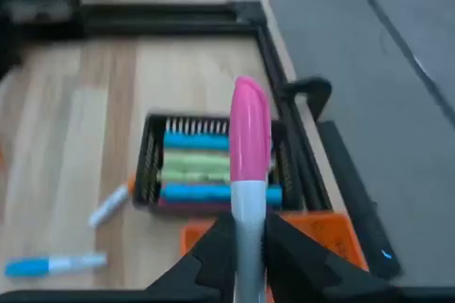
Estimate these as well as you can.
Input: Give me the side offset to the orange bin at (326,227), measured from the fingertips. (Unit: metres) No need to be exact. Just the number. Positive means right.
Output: 0.09
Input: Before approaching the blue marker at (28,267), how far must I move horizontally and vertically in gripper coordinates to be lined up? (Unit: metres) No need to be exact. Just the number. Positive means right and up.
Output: (-0.18, -0.12)
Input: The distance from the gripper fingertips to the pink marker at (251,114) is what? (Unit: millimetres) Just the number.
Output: 39
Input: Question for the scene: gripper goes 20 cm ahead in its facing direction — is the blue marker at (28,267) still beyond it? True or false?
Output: False.
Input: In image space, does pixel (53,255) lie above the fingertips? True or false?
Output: False.
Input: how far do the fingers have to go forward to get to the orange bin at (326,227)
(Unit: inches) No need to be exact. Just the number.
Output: 6
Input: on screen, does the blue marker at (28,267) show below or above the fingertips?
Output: Below.
